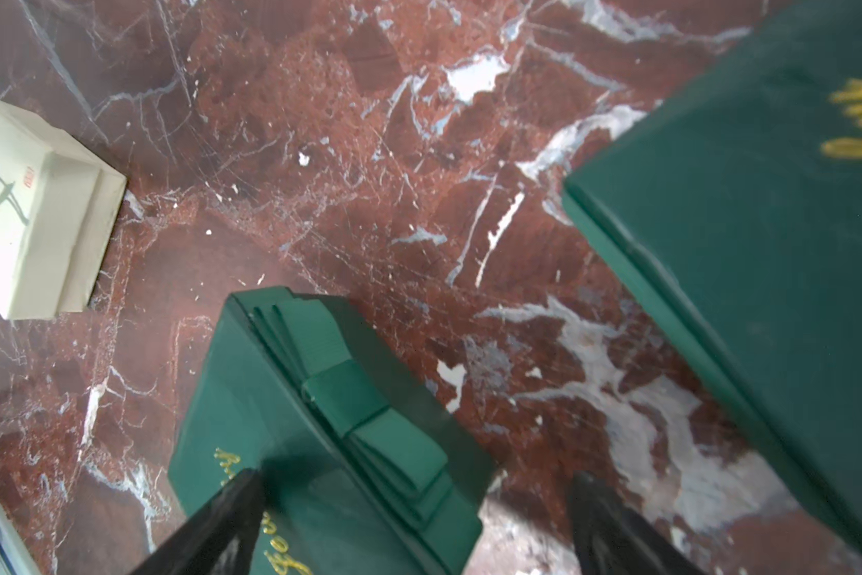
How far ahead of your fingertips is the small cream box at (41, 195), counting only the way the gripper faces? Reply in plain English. Looks like 4.3 inches.
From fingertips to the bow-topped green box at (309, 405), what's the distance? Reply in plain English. The bow-topped green box at (309, 405) is 1.4 inches away.
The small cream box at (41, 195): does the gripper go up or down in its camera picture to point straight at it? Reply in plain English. Shift up, then it points at the small cream box at (41, 195).
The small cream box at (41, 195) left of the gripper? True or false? true
